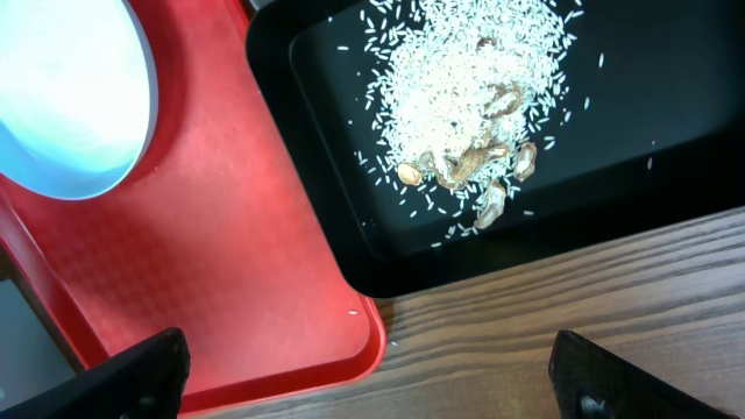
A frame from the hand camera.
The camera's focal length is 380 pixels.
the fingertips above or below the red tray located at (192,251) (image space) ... below
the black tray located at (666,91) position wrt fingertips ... right by 17 cm / up by 4 cm / forward by 15 cm
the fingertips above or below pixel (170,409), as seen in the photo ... above
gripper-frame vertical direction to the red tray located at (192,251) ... down
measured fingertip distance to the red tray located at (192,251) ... 26 cm
